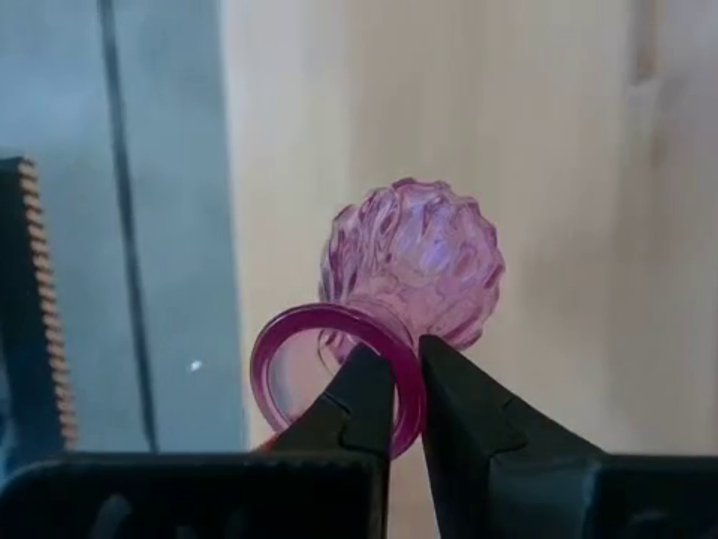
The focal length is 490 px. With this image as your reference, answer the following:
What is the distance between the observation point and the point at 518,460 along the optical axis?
0.184ft

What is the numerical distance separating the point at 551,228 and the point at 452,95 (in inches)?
2.81

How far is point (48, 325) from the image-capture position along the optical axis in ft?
6.879

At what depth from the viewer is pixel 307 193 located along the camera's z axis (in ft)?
0.829

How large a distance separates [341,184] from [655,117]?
209mm

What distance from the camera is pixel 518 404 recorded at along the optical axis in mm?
71

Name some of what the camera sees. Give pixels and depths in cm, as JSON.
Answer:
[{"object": "bumpy pink globe vase", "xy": [415, 267], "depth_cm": 13.5}]

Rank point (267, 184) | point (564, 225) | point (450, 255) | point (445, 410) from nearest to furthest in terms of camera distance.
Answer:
point (445, 410), point (450, 255), point (564, 225), point (267, 184)

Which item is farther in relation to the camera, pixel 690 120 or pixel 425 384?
pixel 690 120

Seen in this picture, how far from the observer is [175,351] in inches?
69.31

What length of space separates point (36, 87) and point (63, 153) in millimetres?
282

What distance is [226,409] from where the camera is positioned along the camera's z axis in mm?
1694

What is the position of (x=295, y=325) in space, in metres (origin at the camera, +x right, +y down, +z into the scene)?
(-0.014, 0.013, 0.109)

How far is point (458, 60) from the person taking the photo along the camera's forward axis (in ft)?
0.680

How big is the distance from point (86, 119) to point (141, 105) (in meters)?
0.300

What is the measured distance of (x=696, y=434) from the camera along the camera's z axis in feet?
1.029

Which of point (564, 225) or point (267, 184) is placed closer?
point (564, 225)

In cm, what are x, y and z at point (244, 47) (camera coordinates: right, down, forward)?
(-6.1, -11.8, 25.8)
